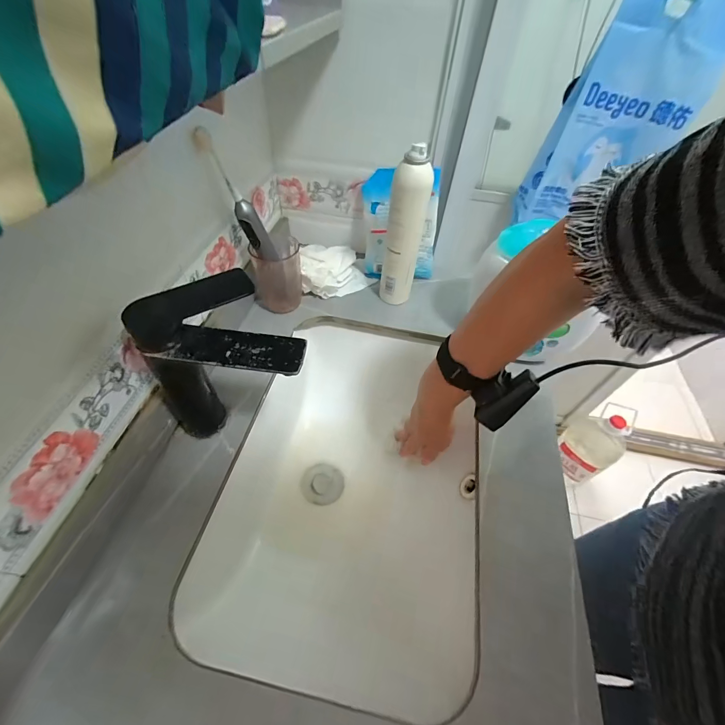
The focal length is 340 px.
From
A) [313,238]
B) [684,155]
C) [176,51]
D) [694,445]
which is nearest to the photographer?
[176,51]

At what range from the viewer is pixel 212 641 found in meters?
0.313

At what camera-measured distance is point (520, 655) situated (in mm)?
312

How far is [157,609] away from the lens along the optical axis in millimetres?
318

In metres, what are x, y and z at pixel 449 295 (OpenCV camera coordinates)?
(0.154, -0.118, 0.608)

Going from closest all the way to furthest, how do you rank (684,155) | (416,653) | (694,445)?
(684,155) → (416,653) → (694,445)

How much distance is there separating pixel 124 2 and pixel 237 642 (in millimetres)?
434

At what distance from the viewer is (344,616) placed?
363 mm

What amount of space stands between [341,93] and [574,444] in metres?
1.175

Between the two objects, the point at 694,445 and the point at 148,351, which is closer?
the point at 148,351

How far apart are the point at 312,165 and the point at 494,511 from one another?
555 millimetres

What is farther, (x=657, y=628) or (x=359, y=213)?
(x=359, y=213)

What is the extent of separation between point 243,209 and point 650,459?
1.555 meters

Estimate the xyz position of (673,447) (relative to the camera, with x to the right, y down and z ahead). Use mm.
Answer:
(1137, 310, 1262)

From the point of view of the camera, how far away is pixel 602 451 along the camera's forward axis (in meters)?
1.114

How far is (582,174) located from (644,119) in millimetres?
99

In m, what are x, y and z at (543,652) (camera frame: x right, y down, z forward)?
(0.164, 0.263, 0.312)

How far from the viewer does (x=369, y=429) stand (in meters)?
0.581

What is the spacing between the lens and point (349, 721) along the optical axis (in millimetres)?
275

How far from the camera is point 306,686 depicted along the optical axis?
0.967 ft

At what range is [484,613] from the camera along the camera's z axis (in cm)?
33.2

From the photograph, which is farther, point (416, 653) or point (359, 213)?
point (359, 213)

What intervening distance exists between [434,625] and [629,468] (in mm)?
1255
